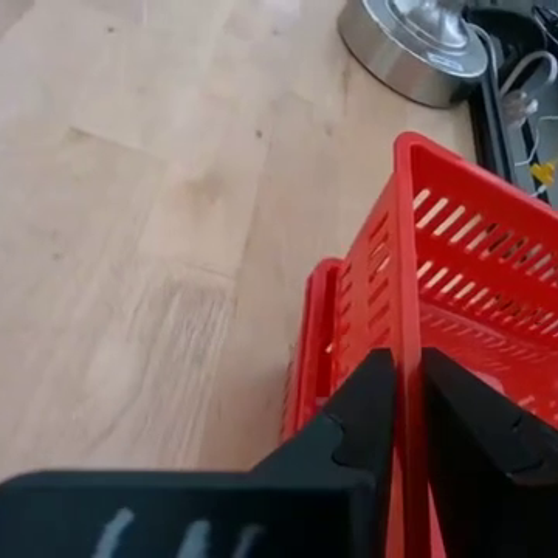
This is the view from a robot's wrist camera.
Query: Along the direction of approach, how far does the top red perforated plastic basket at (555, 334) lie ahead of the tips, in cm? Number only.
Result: 10.9
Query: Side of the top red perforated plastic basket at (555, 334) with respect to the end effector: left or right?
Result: right
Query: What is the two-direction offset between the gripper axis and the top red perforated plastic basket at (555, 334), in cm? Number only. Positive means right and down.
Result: [8.0, 4.5]
